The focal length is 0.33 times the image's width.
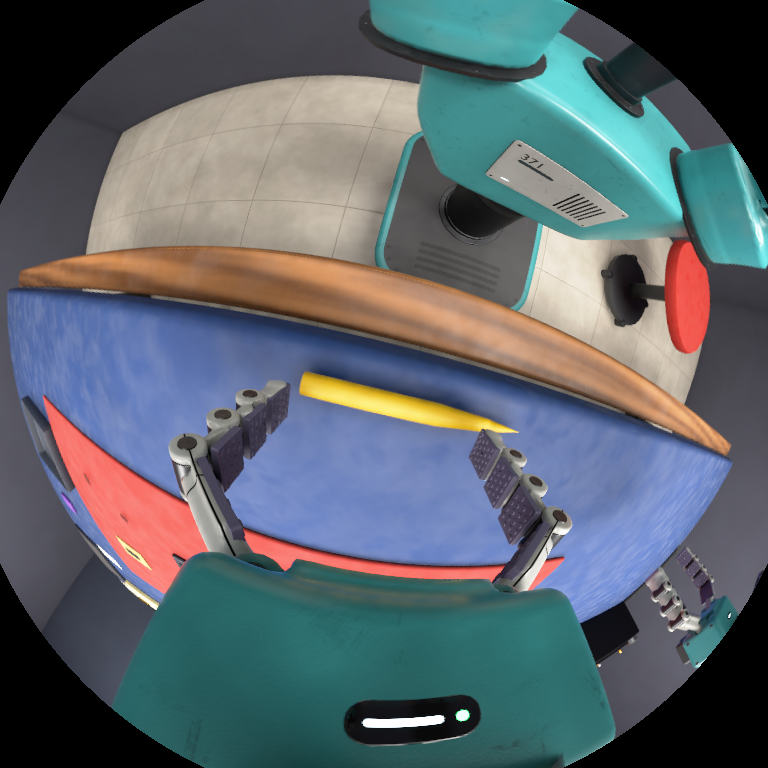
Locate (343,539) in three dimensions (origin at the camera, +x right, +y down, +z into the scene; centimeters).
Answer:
(-4.1, 15.8, 22.4)

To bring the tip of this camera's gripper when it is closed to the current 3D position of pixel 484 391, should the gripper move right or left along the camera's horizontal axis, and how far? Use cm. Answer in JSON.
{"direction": "right", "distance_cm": 7.1}

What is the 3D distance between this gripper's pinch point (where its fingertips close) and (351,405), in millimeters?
26

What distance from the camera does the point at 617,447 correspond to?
0.191 metres

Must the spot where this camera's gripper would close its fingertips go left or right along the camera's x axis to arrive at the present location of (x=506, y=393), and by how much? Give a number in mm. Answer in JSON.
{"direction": "right", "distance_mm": 90}

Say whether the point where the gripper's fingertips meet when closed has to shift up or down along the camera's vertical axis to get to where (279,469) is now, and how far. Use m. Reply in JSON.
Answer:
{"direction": "down", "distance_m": 0.049}

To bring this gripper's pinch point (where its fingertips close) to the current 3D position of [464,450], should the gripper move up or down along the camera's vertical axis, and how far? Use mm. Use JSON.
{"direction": "down", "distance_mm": 28}

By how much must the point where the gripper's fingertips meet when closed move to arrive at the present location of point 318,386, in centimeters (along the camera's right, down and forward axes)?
(-4.1, -2.2, 0.6)

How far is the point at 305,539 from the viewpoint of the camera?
22.6cm

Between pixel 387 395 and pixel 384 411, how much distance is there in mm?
10

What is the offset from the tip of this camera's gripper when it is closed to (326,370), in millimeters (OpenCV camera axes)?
(-39, -32, 18)

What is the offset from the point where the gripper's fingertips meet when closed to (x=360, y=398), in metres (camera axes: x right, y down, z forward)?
(-0.015, -0.014, 0.008)

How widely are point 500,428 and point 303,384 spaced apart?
0.138 meters

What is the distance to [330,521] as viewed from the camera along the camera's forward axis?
0.214m

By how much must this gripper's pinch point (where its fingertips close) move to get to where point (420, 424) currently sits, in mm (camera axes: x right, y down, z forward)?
(25, 5, 31)

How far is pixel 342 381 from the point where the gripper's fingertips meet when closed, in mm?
38

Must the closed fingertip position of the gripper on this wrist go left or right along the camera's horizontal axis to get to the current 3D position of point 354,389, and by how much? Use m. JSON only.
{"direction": "left", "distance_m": 0.019}

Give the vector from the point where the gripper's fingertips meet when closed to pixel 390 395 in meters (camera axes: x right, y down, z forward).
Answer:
(0.004, -0.016, 0.012)

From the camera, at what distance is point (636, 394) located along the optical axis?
235 mm

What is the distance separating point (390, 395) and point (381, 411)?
12 mm
